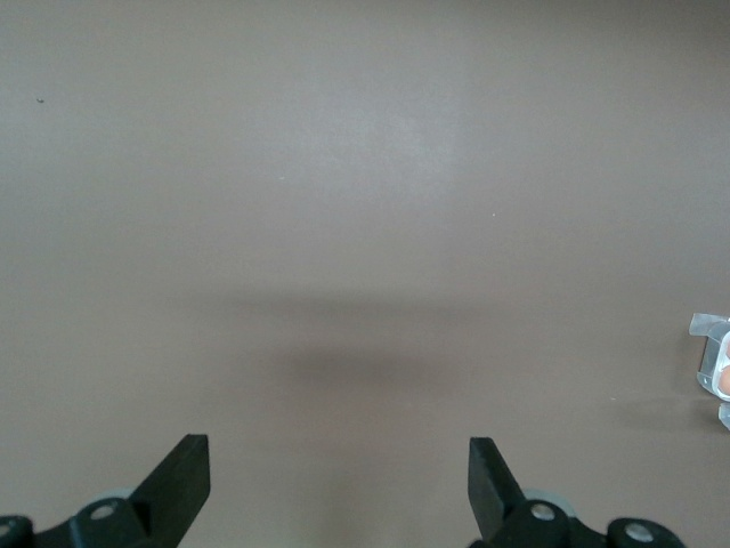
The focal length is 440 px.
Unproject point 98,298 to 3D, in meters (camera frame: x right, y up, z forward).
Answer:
(-0.359, -0.026, 0.583)

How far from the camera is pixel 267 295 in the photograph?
583 millimetres

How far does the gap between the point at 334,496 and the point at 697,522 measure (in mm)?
525

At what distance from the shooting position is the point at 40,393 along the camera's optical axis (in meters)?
0.603

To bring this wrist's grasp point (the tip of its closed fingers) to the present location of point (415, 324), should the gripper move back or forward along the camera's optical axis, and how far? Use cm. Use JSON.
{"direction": "forward", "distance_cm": 42.5}

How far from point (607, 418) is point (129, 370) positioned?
662mm

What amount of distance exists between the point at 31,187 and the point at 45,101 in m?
0.109

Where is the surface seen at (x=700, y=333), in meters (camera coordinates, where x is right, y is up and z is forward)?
(0.449, -0.074, 0.591)

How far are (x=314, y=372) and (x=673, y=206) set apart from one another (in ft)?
1.697

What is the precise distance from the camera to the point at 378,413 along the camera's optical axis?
0.609 metres

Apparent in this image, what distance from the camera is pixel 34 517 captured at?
63.1 cm

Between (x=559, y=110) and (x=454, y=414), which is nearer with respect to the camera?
(x=559, y=110)

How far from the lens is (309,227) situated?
0.569 meters

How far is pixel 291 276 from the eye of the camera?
0.579 metres

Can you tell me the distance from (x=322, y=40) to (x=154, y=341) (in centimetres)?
44.4

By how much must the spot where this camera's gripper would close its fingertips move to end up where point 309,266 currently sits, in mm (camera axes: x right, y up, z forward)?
(-66, 78, 413)

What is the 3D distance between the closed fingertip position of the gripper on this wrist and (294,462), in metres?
0.507

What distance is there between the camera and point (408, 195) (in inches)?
22.15

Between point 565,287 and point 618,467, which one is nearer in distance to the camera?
point 565,287

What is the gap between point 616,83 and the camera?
0.540m

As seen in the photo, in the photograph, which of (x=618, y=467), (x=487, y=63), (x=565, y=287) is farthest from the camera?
(x=618, y=467)

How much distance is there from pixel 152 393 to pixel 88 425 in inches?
4.10

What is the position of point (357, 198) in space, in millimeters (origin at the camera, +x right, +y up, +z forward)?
(-14, 103, 563)

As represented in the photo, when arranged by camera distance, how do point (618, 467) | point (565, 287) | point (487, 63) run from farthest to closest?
point (618, 467)
point (565, 287)
point (487, 63)

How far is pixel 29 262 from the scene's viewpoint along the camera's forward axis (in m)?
0.575

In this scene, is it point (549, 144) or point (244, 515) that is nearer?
point (549, 144)

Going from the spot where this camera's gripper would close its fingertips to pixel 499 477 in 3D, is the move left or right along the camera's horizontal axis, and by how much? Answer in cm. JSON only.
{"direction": "right", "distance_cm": 4.6}
